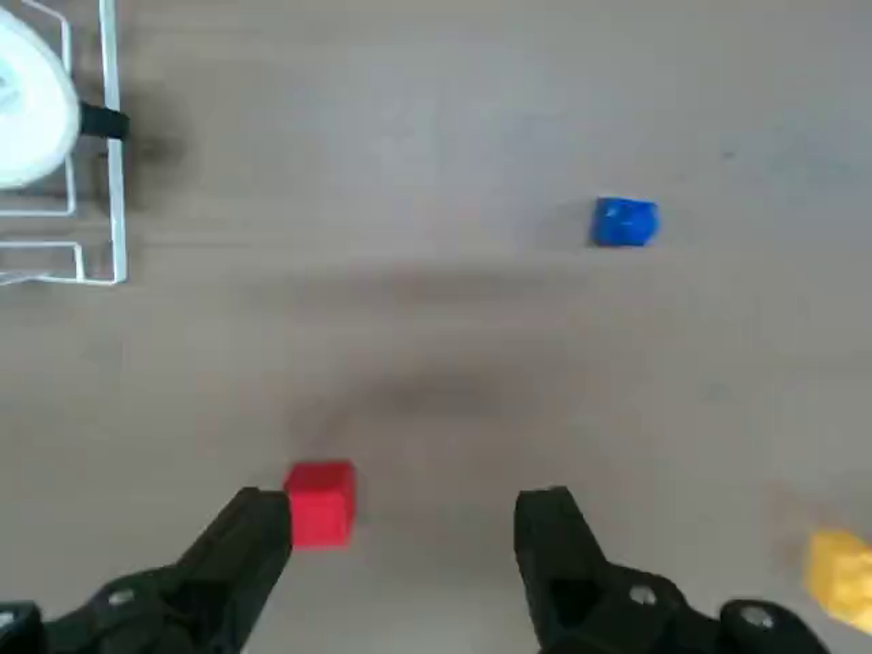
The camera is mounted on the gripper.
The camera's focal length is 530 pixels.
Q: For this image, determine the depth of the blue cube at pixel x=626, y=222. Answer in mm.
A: ~366 millimetres
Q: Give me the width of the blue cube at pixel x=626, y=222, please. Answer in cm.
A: ~3.5 centimetres
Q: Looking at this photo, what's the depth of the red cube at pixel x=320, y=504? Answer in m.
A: ~0.391 metres
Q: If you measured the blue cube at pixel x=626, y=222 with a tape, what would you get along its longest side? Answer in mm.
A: ~50 millimetres
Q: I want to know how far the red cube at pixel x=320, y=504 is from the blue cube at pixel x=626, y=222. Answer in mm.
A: ~300 millimetres
